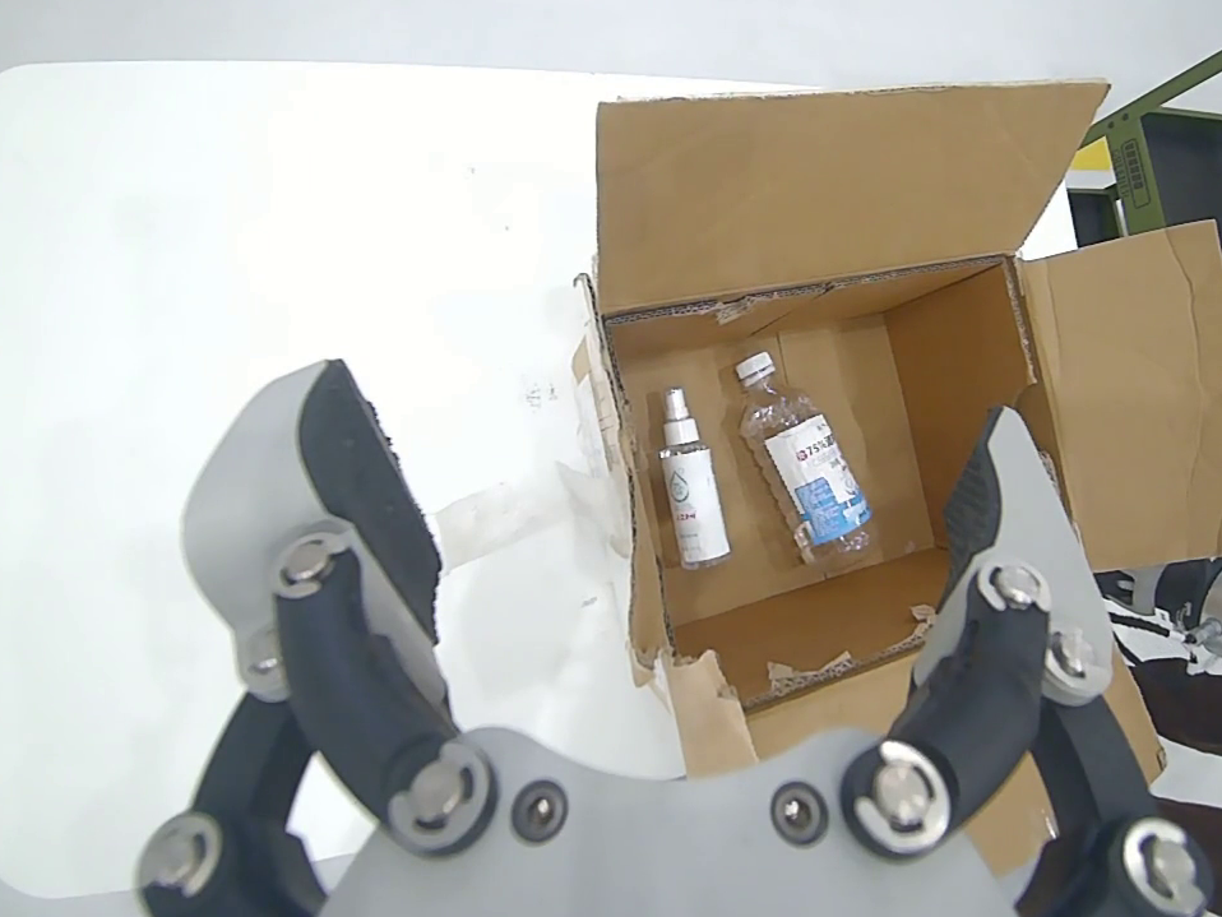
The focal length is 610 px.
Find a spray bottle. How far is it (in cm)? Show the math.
Location: (690, 496)
Opposite edges: (672, 388), (707, 566)
Size in pixels = sqrt((707 - 672)^2 + (566 - 388)^2) = 181 px
Real size: about 14.0 cm
Depth = focal length * real size / size in pixels = 610 * 14.0 / 181 = 47.2 cm
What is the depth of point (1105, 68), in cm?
160.6
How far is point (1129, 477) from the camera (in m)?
0.408
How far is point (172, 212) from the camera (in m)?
0.432
